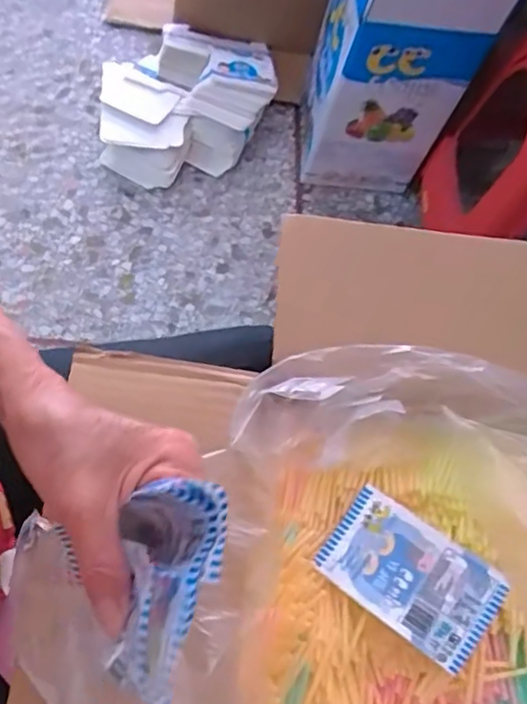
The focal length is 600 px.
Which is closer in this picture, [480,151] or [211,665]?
[211,665]

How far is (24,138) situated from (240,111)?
1.618 ft

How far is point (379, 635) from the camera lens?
0.412 metres

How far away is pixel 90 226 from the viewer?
4.024 feet

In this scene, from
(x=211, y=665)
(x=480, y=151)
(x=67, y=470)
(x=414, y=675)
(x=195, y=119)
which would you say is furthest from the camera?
(x=480, y=151)

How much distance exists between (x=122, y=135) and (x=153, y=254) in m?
0.248

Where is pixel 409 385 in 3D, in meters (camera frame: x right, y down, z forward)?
(0.090, 0.024, 0.426)

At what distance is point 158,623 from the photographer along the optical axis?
0.723 ft

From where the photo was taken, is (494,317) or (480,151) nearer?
(494,317)

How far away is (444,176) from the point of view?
1.400m

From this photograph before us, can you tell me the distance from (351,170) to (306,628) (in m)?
1.133

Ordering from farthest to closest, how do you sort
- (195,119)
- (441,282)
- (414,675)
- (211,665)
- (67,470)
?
(195,119)
(441,282)
(414,675)
(211,665)
(67,470)

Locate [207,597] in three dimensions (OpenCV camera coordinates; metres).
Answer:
(-0.036, 0.144, 0.343)

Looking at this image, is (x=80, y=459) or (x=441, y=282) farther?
(x=441, y=282)

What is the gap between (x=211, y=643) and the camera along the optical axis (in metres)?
0.328

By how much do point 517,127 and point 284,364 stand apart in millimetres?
1198

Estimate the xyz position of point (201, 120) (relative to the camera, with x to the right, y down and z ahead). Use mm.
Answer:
(-143, -473, 1271)

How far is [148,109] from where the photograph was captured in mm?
1315

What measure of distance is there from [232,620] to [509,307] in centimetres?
32.4

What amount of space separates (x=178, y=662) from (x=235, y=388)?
0.171 metres

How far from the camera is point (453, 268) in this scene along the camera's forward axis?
49.9 centimetres

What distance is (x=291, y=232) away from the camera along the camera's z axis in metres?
0.475

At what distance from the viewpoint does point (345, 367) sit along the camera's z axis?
406 mm
